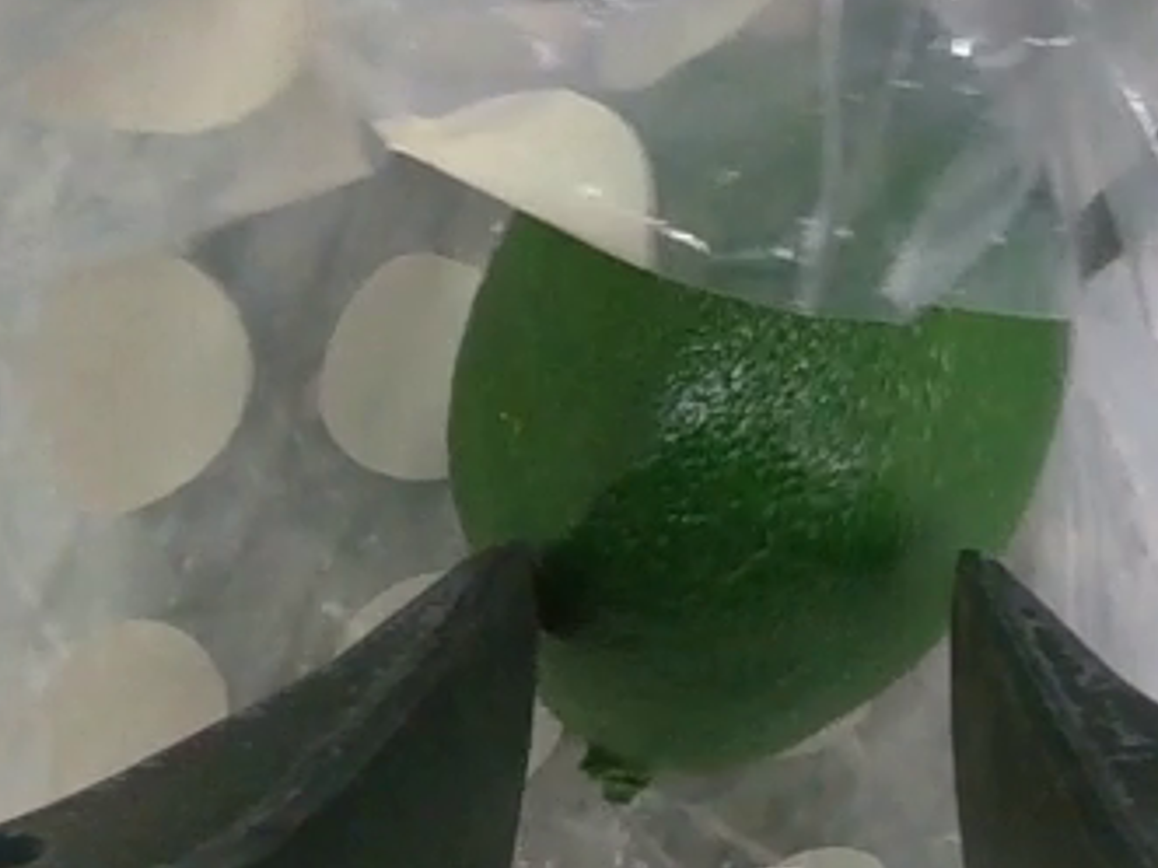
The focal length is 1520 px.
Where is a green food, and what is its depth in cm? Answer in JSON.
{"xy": [743, 460], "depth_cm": 14.7}
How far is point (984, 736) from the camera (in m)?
0.117
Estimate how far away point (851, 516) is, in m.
0.150
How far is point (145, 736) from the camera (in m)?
0.179
